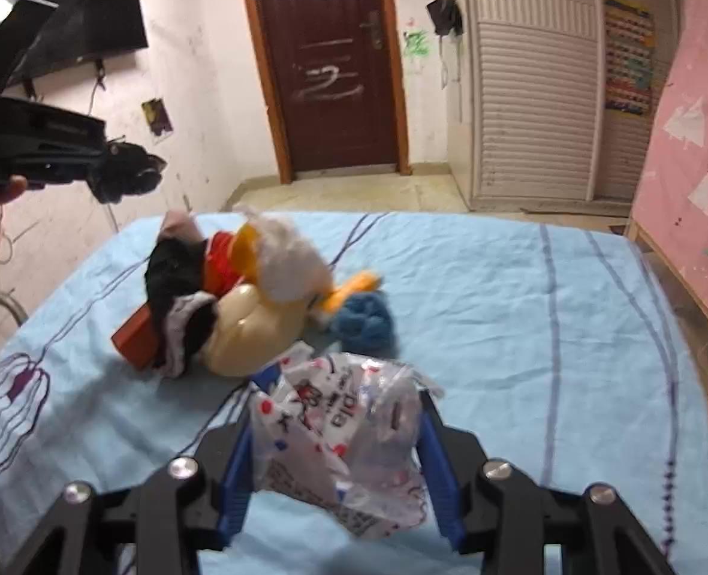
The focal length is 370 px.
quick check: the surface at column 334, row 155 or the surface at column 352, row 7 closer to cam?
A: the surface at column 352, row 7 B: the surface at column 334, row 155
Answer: A
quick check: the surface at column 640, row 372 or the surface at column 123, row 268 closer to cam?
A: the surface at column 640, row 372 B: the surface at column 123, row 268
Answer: A
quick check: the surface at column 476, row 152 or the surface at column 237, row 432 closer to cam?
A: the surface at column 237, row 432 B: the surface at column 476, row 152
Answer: A
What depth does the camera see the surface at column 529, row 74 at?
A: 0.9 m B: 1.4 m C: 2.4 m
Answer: B
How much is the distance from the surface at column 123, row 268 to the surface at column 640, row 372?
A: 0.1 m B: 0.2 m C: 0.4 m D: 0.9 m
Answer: C
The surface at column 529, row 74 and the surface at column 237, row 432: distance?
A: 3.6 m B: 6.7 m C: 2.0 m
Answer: C
